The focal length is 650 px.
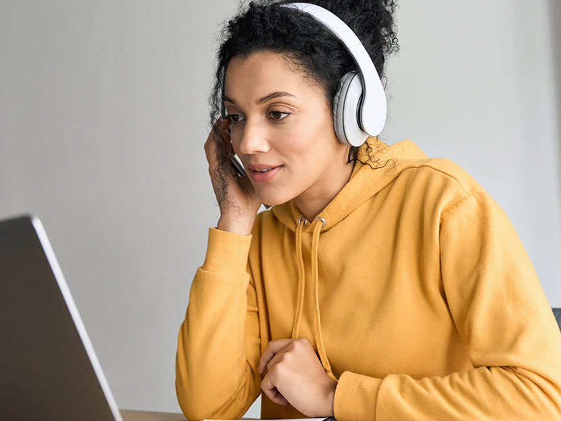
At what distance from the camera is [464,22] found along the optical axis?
6.42 feet

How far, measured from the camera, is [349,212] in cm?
121

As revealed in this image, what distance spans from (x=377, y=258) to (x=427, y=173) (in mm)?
171

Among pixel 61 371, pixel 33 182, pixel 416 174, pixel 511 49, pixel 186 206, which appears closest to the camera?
pixel 61 371

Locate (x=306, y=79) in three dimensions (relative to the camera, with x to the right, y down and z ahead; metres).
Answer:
(0.05, -0.23, 1.12)

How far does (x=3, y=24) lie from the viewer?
9.75 ft

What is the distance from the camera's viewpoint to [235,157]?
1.32 m

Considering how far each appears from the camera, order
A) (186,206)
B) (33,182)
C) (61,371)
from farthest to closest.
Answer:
1. (33,182)
2. (186,206)
3. (61,371)

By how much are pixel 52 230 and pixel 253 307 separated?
5.63 ft

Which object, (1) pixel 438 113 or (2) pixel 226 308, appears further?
(1) pixel 438 113

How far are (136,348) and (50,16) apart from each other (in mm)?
1488

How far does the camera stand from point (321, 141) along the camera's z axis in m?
1.15

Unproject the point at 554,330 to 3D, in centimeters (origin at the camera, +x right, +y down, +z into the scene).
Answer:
(39, 17, 95)

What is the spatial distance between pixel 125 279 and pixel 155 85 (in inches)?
30.3

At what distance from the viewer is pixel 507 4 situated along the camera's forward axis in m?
1.89

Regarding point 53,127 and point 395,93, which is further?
point 53,127

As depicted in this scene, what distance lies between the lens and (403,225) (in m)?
1.12

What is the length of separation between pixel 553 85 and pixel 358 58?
0.98 metres

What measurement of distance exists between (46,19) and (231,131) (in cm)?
201

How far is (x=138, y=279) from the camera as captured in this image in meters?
2.52

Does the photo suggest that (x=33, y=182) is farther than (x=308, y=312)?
Yes

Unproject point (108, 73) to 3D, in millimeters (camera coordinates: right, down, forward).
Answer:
(-703, -561, 2652)

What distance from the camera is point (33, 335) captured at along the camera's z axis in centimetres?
65
